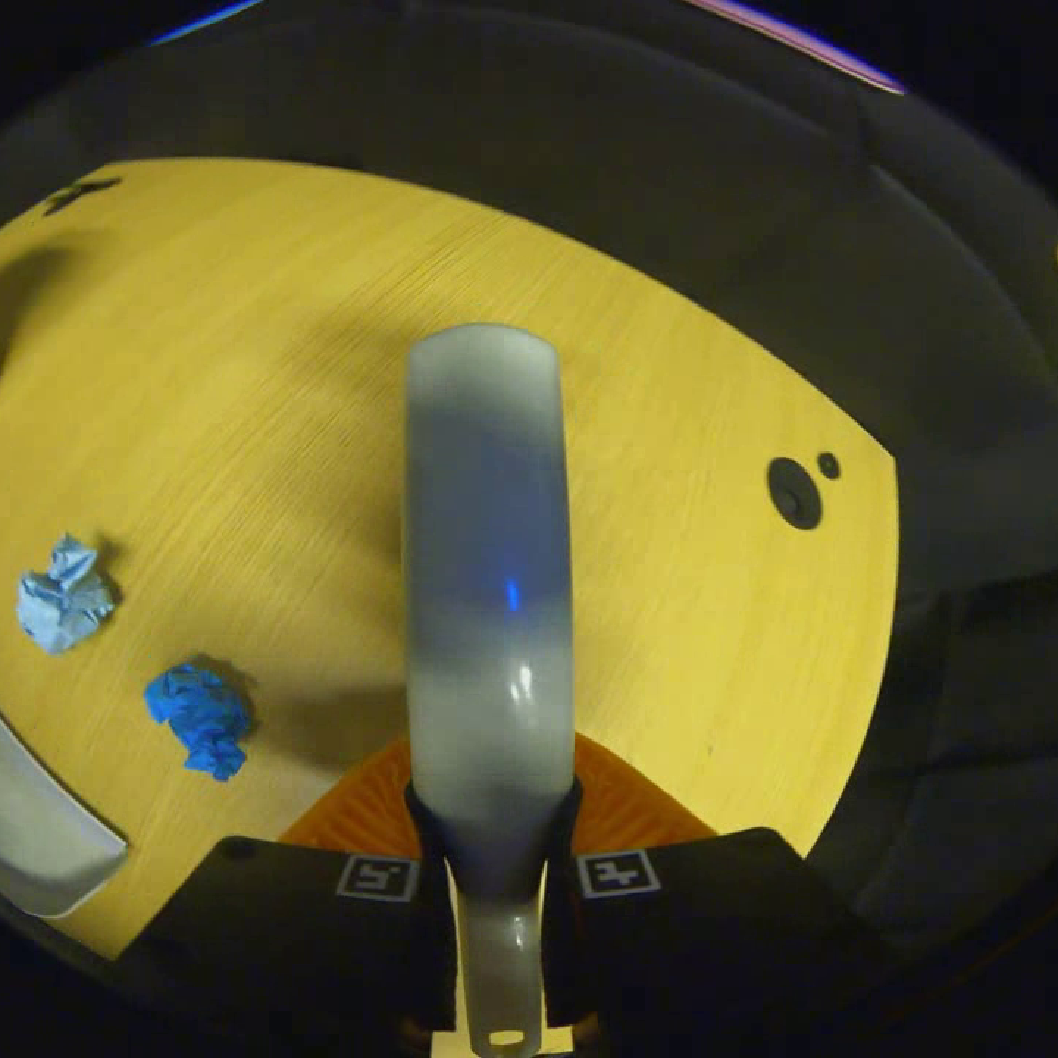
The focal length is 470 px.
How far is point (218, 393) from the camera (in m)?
0.20
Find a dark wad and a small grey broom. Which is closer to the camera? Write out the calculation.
Dark wad: at (200, 717), depth ≈ 13.8 cm
Small grey broom: at (484, 573), depth ≈ 9.5 cm
Depths: 9.5 < 13.8
Answer: small grey broom
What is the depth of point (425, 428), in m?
0.10
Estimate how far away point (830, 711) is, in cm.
23.6
